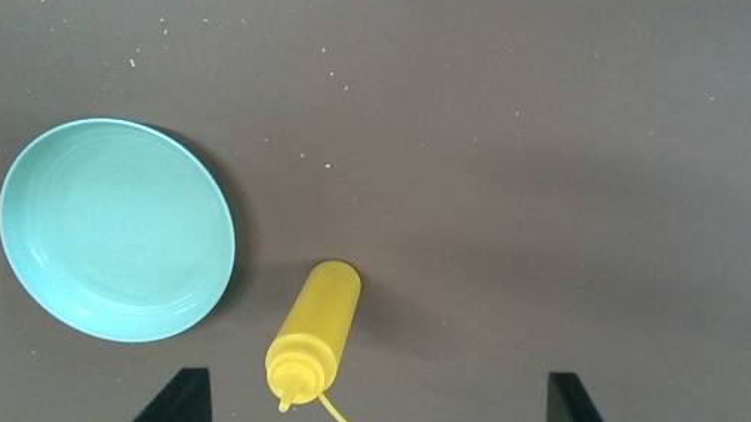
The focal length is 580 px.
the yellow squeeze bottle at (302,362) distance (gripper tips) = 8.2 inches
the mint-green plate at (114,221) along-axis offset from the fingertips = 13.1 inches
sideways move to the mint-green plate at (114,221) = left: 10.0 inches
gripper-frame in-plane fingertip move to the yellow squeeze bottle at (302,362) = left: 2.4 inches, down: 3.0 inches
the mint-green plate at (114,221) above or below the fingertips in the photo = above
